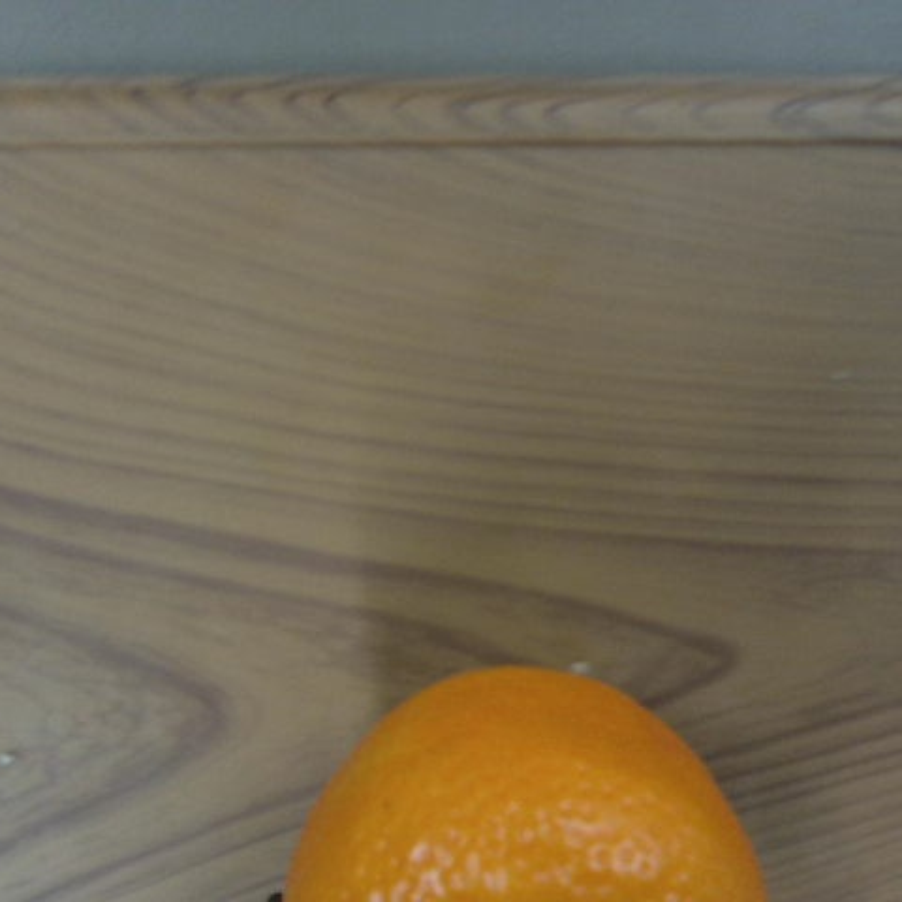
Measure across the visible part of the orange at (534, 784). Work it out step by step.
True span ≈ 5.8 cm
Endpoints: (329, 784), (715, 784)
Span in pixels = 715 - 329 = 386 px
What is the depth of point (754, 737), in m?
0.167
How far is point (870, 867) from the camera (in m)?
0.170
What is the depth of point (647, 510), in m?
0.163
